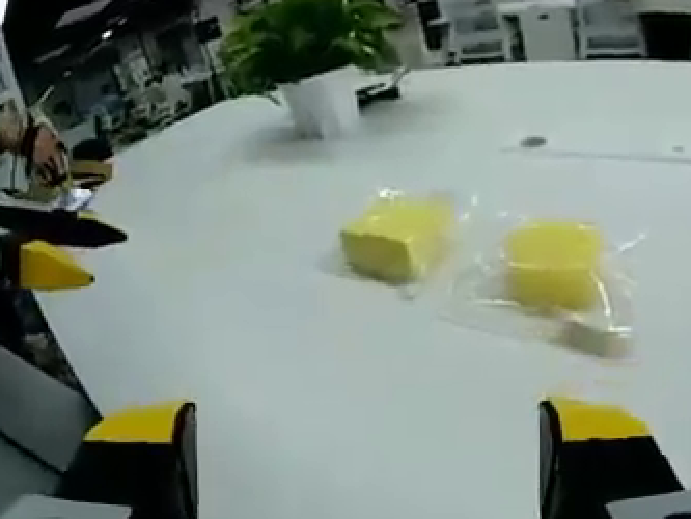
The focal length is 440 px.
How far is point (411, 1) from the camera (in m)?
5.195
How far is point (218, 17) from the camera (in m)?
5.690
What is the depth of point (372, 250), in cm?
40.8
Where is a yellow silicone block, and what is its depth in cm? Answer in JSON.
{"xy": [397, 241], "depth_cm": 38.4}
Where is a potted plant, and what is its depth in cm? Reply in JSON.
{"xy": [295, 44], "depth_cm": 74.1}
